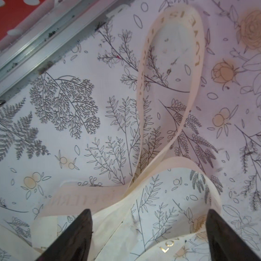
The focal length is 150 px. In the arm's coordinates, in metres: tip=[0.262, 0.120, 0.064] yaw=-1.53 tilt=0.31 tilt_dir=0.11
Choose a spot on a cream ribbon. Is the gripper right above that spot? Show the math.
Cream ribbon: at (195, 43)
Where the gripper would land: (149, 177)
Offset right in the picture ≈ 0.040 m
Offset up in the picture ≈ 0.111 m
Picture right, in the arm's axes = (cos(yaw), sin(yaw)) = (cos(-1.53), sin(-1.53)) = (0.041, -0.999)
Picture up, in the arm's axes = (-sin(yaw), cos(yaw)) = (0.999, 0.041)
Move = offset right * picture right + offset up * picture up = 0.040 * (0.041, -0.999) + 0.111 * (0.999, 0.041) = (0.113, -0.035) m
Target = tip + move = (0.262, 0.120) + (0.113, -0.035) = (0.375, 0.085) m
Distance to move = sqrt(0.113^2 + (-0.035)^2) = 0.118 m
Lined up (within 0.02 m)? 0.118 >= 0.02, so no
